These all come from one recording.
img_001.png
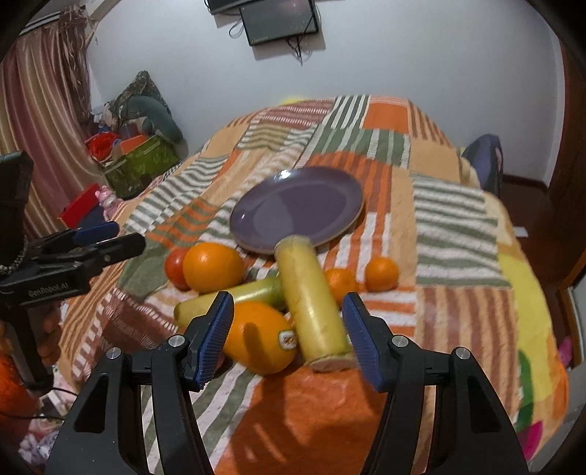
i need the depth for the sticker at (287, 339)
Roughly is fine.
14 cm.
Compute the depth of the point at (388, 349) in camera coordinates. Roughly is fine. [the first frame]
7 cm.
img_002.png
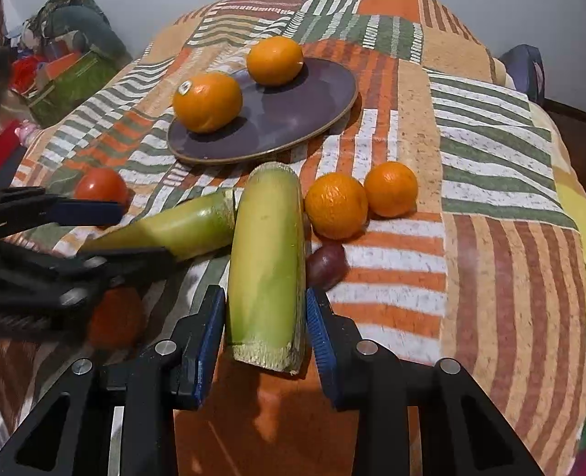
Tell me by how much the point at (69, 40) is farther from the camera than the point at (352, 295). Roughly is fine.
72 cm.
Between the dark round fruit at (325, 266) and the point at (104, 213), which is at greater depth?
The point at (104, 213).
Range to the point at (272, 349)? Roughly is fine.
9 cm.
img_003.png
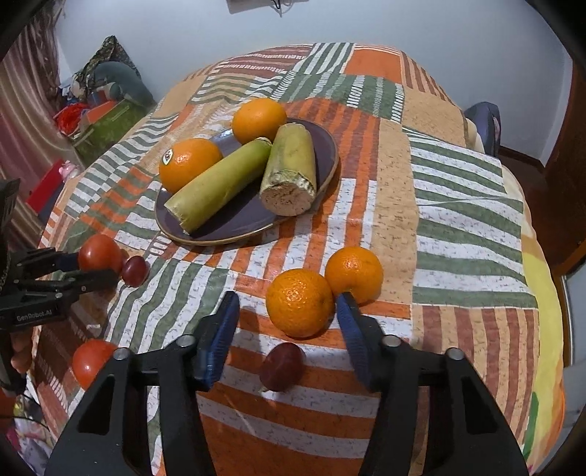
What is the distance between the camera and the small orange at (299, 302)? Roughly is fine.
11 cm.
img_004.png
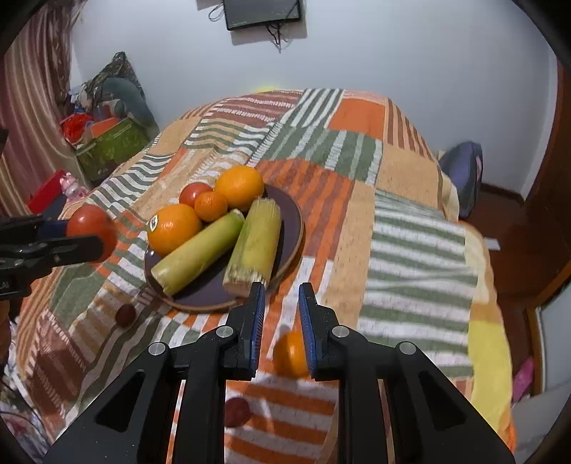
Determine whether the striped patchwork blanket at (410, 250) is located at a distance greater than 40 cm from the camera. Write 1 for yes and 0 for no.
0
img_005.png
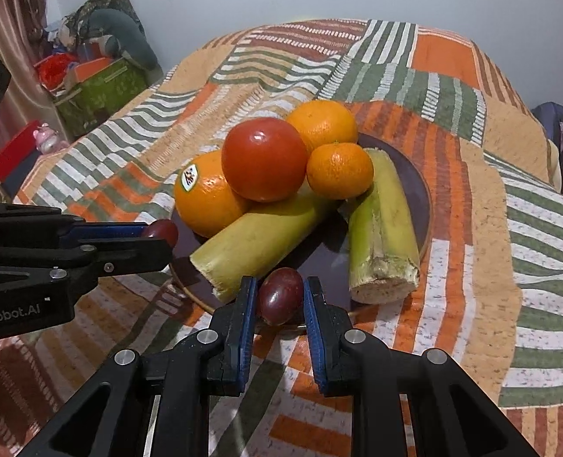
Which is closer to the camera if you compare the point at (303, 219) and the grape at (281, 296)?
The grape at (281, 296).
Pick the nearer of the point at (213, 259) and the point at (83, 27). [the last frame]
The point at (213, 259).
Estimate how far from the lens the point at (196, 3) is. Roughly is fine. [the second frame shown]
95 cm.
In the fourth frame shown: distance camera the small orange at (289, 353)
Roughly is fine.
14 cm.
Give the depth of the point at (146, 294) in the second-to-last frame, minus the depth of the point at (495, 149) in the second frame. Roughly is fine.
3 cm.
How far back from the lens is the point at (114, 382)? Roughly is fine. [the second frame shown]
6 cm.
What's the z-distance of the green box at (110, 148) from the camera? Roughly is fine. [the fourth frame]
105 cm.
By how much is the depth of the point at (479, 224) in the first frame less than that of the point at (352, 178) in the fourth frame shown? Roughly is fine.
12 cm.
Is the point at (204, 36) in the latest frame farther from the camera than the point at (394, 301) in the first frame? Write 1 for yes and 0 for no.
1
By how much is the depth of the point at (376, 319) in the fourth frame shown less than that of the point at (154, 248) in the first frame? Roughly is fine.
15 cm.
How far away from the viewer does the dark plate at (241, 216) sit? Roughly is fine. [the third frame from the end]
18 cm.
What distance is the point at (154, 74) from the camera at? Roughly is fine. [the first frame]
108 cm.
